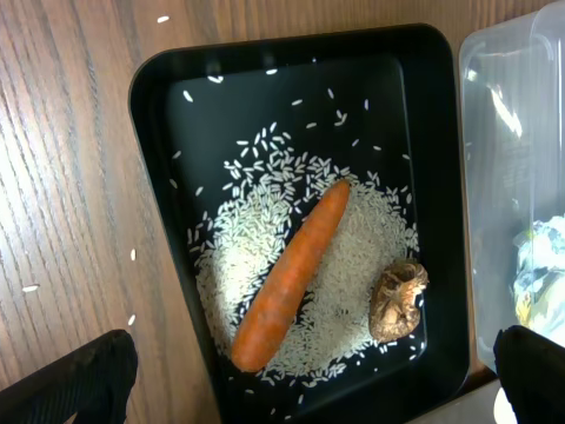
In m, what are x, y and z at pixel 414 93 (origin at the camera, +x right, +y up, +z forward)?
(0.091, 0.081, 0.255)

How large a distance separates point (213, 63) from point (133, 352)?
0.154m

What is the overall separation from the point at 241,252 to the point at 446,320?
17.1cm

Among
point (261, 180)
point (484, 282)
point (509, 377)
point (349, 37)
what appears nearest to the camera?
point (509, 377)

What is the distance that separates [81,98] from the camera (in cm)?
20.5

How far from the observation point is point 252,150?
0.773 ft

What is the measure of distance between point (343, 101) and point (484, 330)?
253 mm

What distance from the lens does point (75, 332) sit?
0.229 metres

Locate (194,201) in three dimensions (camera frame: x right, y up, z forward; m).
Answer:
(-0.051, 0.006, 0.232)

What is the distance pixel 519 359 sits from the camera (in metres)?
0.081

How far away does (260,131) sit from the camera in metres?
0.235

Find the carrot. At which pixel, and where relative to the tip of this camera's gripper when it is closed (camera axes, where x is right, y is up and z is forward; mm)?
[291, 273], offset (-2, -4, 143)

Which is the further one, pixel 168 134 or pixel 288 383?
pixel 288 383

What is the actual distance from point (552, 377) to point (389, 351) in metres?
0.250

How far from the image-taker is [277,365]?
272mm

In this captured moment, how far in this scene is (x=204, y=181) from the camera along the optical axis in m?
0.231

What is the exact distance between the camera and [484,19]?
10.68 inches

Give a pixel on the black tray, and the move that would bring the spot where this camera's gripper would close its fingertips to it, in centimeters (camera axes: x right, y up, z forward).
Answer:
(291,41), offset (-0.3, 12.2, 10.3)

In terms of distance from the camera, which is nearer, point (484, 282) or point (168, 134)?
point (168, 134)
